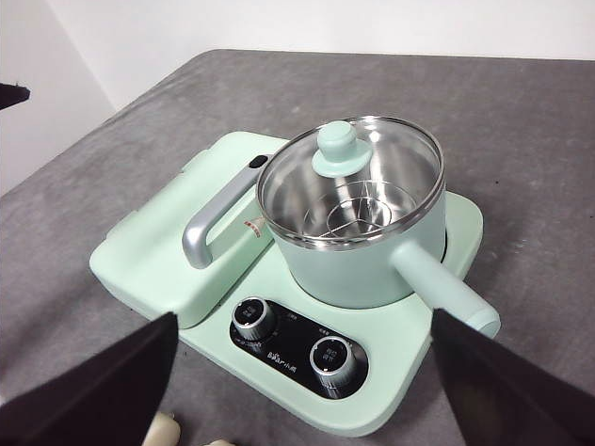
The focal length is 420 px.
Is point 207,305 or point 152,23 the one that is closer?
point 207,305

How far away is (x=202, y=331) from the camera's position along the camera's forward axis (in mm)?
394

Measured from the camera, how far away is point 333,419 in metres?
0.307

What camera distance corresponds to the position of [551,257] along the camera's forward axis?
0.411 metres

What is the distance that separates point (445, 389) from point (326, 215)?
0.901ft

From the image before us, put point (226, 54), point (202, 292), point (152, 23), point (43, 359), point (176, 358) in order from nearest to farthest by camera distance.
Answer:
1. point (202, 292)
2. point (176, 358)
3. point (43, 359)
4. point (226, 54)
5. point (152, 23)

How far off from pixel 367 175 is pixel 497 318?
0.166 meters

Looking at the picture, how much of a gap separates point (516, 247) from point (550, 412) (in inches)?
15.74

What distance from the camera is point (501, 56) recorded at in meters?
0.685

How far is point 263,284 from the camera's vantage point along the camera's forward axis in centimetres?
41.4

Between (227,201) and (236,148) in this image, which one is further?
(236,148)

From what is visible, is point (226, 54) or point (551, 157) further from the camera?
point (226, 54)

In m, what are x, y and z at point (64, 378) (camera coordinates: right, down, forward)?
(-0.047, 0.031, 0.086)

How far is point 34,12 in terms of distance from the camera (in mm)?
1291

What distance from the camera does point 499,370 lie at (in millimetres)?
85

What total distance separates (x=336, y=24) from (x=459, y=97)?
31.5 cm

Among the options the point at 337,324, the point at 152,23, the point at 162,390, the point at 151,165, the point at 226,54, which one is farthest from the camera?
the point at 152,23

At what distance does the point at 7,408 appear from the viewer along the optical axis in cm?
7.5

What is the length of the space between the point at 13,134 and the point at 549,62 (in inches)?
57.34

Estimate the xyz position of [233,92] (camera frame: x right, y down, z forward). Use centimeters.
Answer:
(-13.0, -26.4, 86.2)

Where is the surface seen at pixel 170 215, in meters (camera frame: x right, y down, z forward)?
(-0.140, -0.009, 0.473)

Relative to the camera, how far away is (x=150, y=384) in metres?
0.104

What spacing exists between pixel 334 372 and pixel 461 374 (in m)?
0.225
